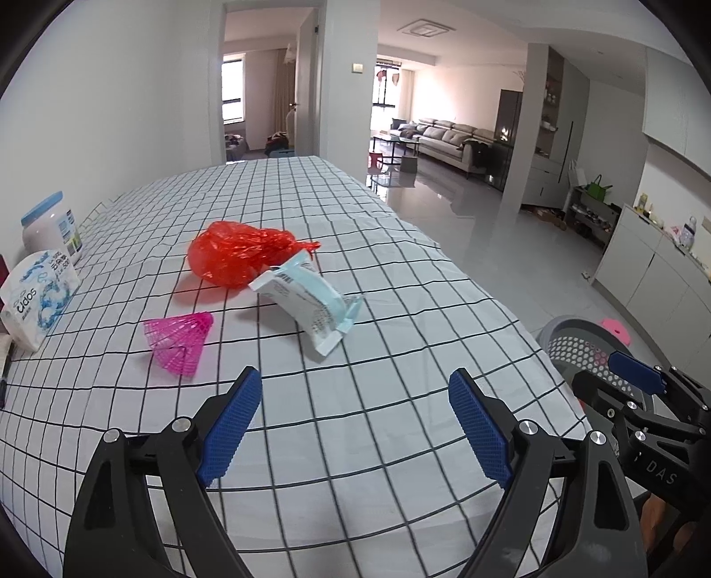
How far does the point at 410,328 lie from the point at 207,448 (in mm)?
231

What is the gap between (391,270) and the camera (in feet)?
1.131

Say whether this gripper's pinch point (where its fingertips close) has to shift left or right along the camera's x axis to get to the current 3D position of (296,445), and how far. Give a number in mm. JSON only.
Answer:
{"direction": "left", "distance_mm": 42}

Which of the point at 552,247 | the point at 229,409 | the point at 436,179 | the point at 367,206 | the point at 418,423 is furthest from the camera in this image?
the point at 436,179

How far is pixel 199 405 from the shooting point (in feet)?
0.602

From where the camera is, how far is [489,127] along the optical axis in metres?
3.594

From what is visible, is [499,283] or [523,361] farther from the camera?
[499,283]

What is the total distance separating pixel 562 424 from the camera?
177mm

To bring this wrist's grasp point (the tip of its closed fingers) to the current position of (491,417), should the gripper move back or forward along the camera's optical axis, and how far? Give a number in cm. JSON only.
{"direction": "back", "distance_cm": 5.5}

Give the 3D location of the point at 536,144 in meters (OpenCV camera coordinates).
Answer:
(2.162, -1.826, 2.337)

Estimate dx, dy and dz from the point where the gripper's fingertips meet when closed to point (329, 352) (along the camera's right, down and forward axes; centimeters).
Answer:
(-2.3, 1.4, 11.0)

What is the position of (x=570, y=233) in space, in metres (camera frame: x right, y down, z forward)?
(2.835, -0.842, 2.689)

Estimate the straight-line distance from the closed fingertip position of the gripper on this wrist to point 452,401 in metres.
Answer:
0.049

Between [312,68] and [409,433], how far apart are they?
8.276 ft

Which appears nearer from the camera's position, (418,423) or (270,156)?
(418,423)

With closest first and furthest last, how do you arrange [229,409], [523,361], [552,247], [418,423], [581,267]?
[229,409] → [418,423] → [523,361] → [581,267] → [552,247]

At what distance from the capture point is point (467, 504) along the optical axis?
135 mm

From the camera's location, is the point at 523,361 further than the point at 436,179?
No

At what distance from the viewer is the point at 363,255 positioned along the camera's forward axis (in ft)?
1.213

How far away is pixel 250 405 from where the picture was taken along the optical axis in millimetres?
97

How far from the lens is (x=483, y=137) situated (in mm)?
3749

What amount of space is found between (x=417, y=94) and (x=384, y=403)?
7.200m

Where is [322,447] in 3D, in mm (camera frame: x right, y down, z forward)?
(-23, 106, 171)

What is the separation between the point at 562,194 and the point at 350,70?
3329mm

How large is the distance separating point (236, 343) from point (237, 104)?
611.0cm

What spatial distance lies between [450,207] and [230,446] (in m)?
3.022

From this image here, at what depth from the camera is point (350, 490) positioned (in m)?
0.147
